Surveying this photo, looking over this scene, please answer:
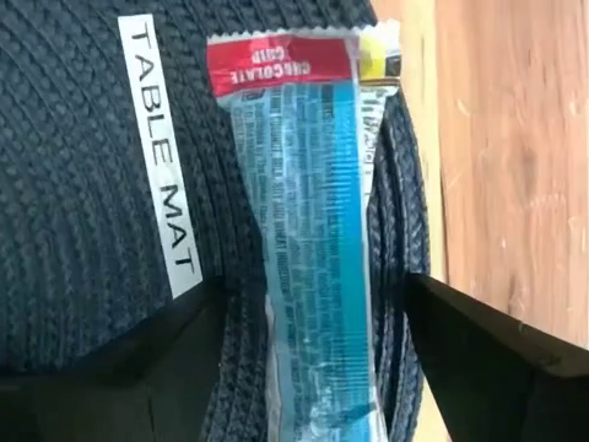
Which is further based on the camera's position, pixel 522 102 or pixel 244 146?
pixel 522 102

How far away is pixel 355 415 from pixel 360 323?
0.81 inches

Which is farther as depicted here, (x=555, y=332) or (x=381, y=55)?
(x=555, y=332)

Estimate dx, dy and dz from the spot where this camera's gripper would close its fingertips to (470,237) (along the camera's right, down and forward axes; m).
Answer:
(0.042, -0.014, 0.001)

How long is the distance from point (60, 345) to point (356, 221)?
8.4cm

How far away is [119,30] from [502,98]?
0.335ft

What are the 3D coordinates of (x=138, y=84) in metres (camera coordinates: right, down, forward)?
(-0.040, -0.035, 0.099)

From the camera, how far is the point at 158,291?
103 millimetres

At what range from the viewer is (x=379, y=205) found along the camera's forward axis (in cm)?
10.6

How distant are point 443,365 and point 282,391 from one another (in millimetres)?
35

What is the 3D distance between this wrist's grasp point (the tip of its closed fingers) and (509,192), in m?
0.059

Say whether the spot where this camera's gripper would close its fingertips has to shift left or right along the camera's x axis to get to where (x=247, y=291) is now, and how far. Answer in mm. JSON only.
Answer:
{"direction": "left", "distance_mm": 19}

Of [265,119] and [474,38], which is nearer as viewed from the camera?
[265,119]

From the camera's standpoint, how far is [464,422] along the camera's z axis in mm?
79

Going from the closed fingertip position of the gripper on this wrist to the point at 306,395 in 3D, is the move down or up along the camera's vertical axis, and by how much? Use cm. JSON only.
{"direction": "down", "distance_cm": 1.9}

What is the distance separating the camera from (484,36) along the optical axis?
0.354 ft

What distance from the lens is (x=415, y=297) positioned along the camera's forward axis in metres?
0.098

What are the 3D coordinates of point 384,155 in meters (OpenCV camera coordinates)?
(0.023, -0.017, 0.105)

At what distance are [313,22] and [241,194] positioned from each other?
1.87 inches

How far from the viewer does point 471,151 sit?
4.31 inches

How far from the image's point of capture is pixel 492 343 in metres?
0.069

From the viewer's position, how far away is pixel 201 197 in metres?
0.102

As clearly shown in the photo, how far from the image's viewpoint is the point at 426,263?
0.109 m

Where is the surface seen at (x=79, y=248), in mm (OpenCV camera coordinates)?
(-56, 7, 100)
